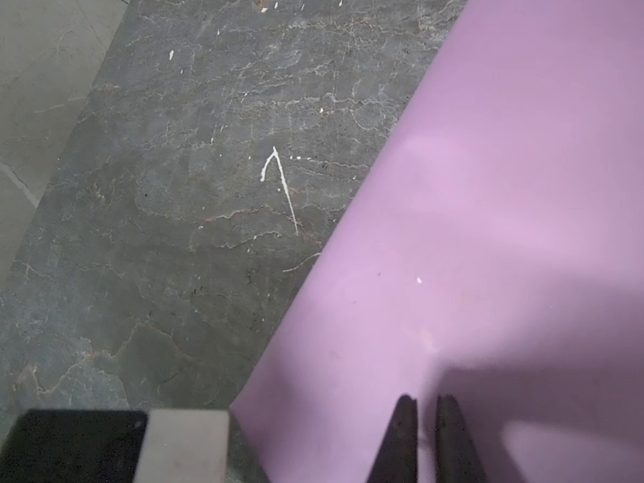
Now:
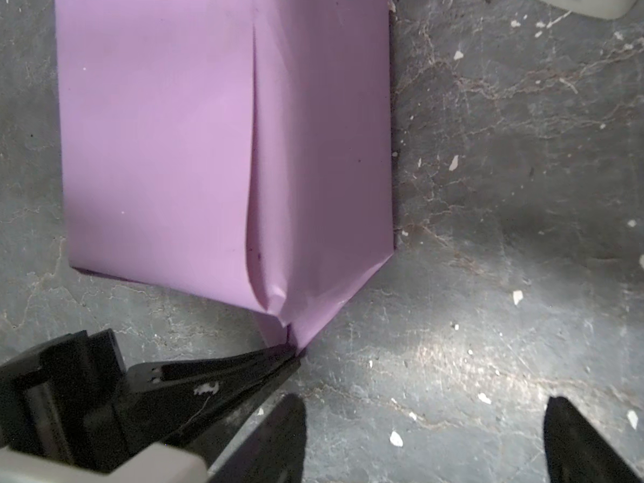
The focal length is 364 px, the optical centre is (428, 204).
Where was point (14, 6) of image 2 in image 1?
[176, 66]
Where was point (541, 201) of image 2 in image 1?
out of view
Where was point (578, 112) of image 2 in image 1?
out of view
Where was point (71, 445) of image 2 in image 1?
out of view
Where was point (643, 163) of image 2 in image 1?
out of view
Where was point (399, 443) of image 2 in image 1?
out of view
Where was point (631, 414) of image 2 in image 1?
out of view
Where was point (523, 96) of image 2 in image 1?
out of view
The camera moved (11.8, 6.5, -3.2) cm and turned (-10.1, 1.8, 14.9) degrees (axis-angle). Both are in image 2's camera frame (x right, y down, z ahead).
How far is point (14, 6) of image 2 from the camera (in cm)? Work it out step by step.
In image 1: (176, 66)
Lens distortion: small, but non-square pixels can throw off triangulation
Estimated depth ≈ 35.5 cm
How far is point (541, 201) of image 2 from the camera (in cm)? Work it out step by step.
In image 1: out of view, so can't triangulate
Estimated depth ≈ 15.0 cm
